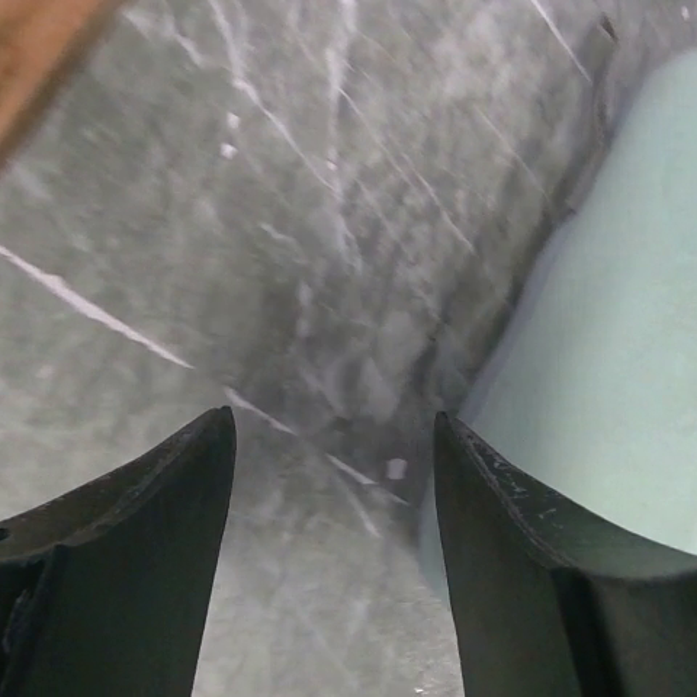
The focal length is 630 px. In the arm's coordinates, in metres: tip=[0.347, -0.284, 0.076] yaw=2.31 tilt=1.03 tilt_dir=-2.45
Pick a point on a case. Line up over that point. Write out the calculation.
Case: pixel (674, 291)
Where the gripper would land: (324, 429)
Offset right in the picture ≈ 0.089 m
Offset up in the picture ≈ 0.037 m
Picture right, in the arm's axes = (cos(yaw), sin(yaw)) = (cos(2.31), sin(2.31)) = (-0.674, 0.739)
Picture up, in the arm's axes = (-sin(yaw), cos(yaw)) = (-0.739, -0.674)
Move = offset right · picture right + offset up · picture up = 0.089 · (-0.674, 0.739) + 0.037 · (-0.739, -0.674) = (-0.087, 0.041) m
Goal = tip + move = (0.347, -0.284) + (-0.087, 0.041) = (0.260, -0.243) m
Length of the move = √((-0.087)² + 0.041²) = 0.096 m
Lined up already (within 0.02 m)? 0.096 ≥ 0.02, so no
